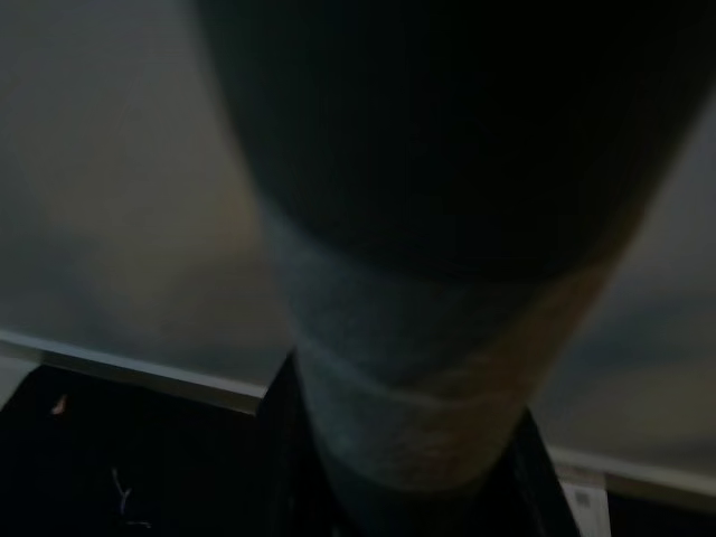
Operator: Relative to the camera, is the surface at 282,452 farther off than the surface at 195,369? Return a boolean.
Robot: False
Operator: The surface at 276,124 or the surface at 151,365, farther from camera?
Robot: surface at 151,365
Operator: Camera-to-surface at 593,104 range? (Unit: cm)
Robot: 5.9
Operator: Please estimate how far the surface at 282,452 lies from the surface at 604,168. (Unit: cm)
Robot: 7.1
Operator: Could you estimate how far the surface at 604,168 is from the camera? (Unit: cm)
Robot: 8.0
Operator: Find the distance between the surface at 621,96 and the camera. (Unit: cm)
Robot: 6.8
